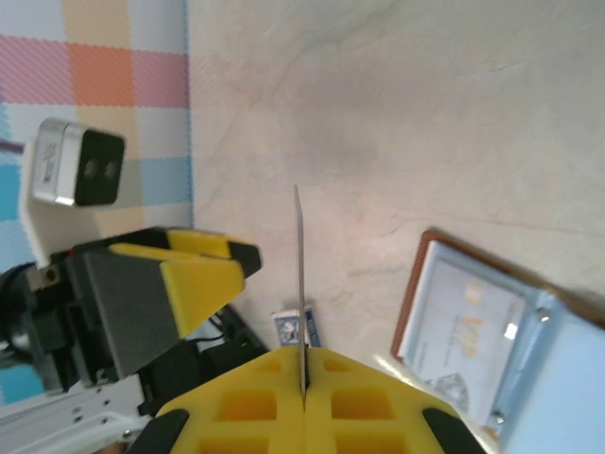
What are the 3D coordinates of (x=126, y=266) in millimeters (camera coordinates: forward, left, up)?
(161, 75, -16)

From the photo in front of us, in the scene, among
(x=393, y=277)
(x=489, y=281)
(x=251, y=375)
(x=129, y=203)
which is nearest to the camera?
(x=251, y=375)

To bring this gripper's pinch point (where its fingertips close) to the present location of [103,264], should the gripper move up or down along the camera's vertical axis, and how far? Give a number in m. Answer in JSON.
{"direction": "up", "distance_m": 0.019}

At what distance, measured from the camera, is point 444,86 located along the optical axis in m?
0.217

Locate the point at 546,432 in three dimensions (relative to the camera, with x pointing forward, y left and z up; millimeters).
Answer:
(184, -124, -102)

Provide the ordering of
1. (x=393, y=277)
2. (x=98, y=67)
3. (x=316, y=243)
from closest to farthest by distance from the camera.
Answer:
(x=393, y=277)
(x=316, y=243)
(x=98, y=67)

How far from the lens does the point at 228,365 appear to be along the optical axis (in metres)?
0.464

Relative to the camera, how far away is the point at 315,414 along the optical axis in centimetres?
6.1

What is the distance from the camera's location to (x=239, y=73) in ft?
1.441

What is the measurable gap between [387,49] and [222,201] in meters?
0.350

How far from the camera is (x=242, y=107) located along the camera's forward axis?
0.445 meters

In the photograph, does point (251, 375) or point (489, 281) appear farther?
point (489, 281)

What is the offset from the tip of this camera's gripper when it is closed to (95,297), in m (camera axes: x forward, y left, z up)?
(0.070, 0.091, 0.004)

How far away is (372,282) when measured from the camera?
294 millimetres

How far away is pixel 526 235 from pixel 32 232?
25.2 centimetres

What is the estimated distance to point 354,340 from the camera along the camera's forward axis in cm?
32.4

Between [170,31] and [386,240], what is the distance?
0.539m

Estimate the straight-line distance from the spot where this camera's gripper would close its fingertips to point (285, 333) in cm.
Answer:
31.0

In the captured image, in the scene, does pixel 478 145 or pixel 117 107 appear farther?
pixel 117 107

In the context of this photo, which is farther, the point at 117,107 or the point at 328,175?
the point at 117,107

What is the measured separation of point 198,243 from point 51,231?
0.079 m

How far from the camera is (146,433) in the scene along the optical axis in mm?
57

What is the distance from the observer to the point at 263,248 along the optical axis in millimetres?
452

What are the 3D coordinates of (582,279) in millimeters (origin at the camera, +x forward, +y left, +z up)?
(172, -133, -24)

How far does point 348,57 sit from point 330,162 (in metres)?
0.083

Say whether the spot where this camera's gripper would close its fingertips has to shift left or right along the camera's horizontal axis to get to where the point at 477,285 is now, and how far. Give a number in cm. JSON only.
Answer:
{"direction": "right", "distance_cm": 9.8}

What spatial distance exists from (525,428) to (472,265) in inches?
3.47
